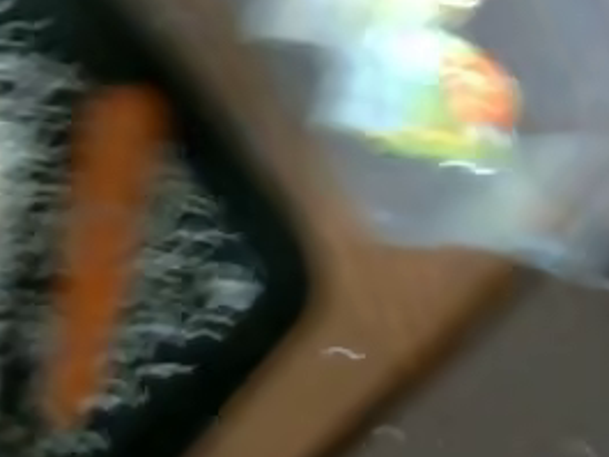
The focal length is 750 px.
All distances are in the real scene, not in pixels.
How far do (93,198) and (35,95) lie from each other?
5.0cm

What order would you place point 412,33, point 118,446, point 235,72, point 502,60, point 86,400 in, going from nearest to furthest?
point 86,400, point 118,446, point 235,72, point 412,33, point 502,60

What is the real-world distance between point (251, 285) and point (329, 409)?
7.6 cm

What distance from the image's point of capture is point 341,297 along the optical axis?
1.235 feet

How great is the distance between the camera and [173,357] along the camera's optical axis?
1.042ft

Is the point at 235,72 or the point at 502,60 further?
the point at 502,60

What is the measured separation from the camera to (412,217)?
0.378 m

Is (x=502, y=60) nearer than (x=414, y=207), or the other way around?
(x=414, y=207)

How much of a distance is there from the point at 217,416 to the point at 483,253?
0.608 feet

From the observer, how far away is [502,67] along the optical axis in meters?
0.454

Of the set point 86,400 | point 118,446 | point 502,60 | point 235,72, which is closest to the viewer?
point 86,400

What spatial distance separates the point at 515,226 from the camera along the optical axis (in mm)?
317

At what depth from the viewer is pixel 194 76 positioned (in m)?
0.332

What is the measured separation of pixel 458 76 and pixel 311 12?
3.52 inches

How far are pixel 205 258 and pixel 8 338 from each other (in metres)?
0.095

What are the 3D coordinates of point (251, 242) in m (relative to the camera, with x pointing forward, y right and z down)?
(0.342, -0.025, 0.006)

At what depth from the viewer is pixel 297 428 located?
14.05 inches

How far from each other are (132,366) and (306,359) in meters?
0.091

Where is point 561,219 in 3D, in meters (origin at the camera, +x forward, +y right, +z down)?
(0.340, 0.105, -0.004)

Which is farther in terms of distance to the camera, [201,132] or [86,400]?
[201,132]

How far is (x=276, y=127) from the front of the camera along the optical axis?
35.8cm

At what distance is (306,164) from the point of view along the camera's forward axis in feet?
1.205

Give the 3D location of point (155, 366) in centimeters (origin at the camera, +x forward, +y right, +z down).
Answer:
(31.2, -6.3, 5.9)
